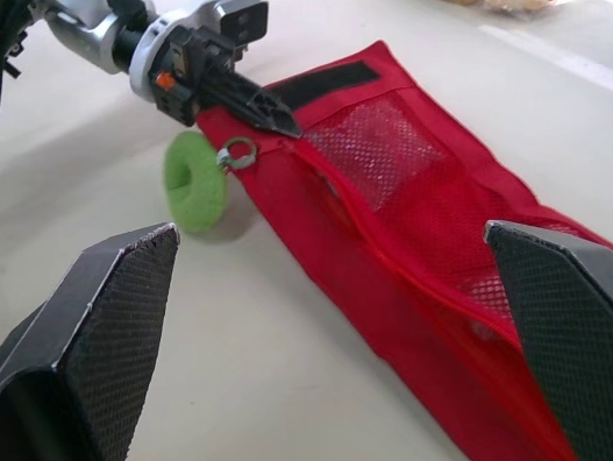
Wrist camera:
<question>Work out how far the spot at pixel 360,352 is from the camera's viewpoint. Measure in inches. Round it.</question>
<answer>Measured from the camera, the spot at pixel 360,352 is 10 in away.</answer>
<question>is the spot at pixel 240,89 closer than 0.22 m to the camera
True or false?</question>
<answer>false</answer>
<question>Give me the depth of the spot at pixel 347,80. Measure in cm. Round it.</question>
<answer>In this image, the depth of the spot at pixel 347,80 is roughly 36 cm.</answer>
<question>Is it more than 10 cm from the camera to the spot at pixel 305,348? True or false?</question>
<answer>true</answer>
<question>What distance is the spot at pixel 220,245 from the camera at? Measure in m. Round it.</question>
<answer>The spot at pixel 220,245 lies at roughly 0.30 m from the camera.</answer>
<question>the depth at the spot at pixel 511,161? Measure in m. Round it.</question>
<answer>The spot at pixel 511,161 is at a depth of 0.36 m.</answer>
